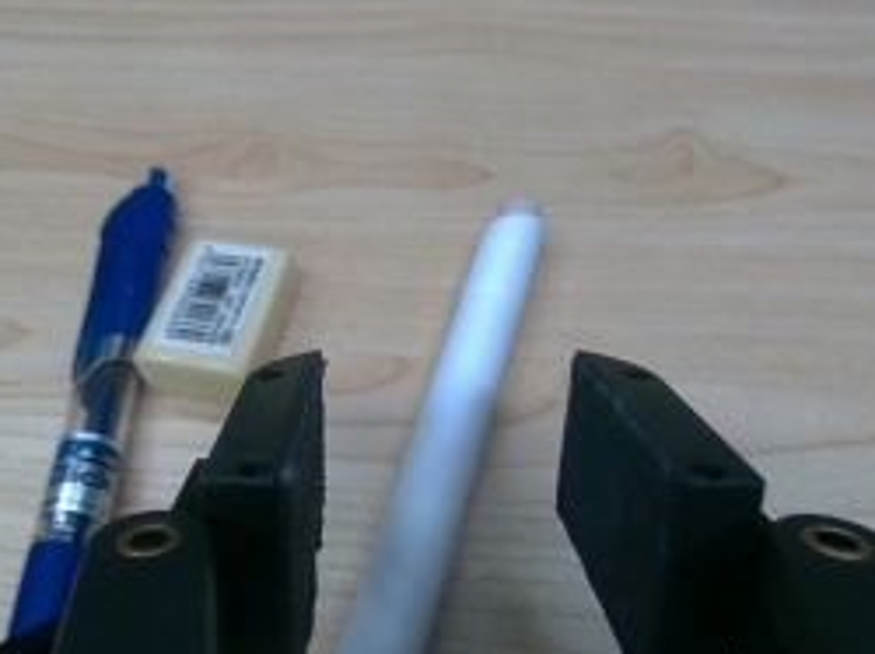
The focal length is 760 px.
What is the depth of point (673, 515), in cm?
7.1
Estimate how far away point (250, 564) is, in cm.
7.5
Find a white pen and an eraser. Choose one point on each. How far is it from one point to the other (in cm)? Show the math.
White pen: pixel (442, 473), depth ≈ 12.8 cm
Eraser: pixel (225, 320), depth ≈ 14.5 cm
Gap in the image plane ≈ 4.8 cm
Depth gap = 14.5 - 12.8 = 1.7 cm
Total distance = √(gap in the image plane² + depth gap²) = √(4.8² + 1.7²) = 5.1 cm
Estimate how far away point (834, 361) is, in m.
0.15
